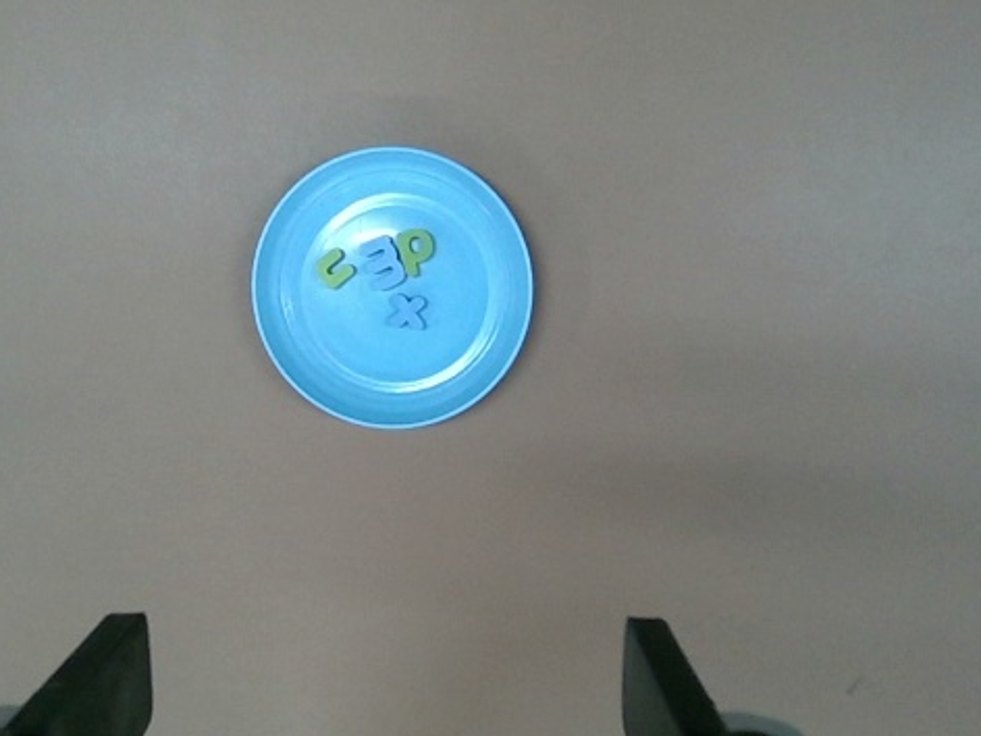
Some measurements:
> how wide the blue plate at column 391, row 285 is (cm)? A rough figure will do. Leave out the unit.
20
